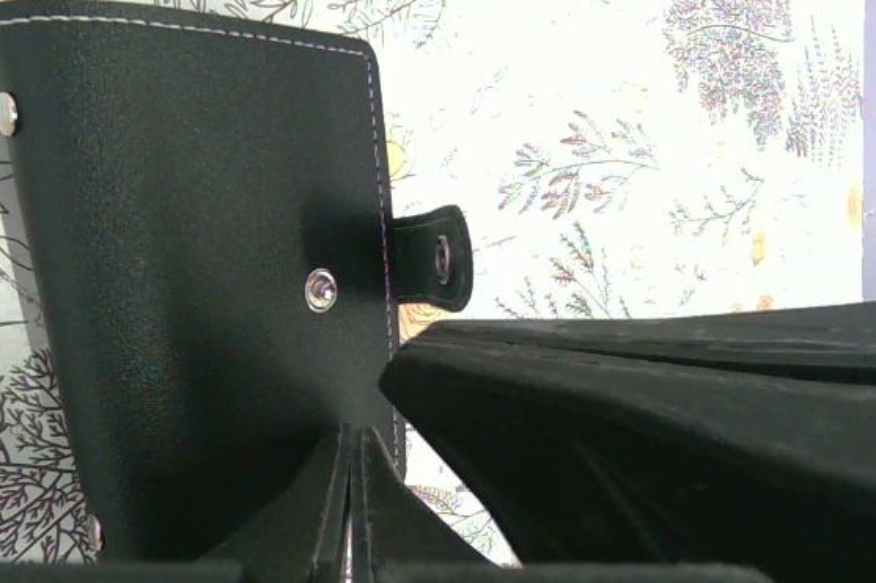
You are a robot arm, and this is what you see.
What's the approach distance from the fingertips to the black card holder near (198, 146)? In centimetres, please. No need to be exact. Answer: 2 centimetres
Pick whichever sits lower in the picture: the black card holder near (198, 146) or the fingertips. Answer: the fingertips
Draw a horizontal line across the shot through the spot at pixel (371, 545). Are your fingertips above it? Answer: yes
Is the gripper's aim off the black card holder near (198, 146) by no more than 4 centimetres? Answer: no
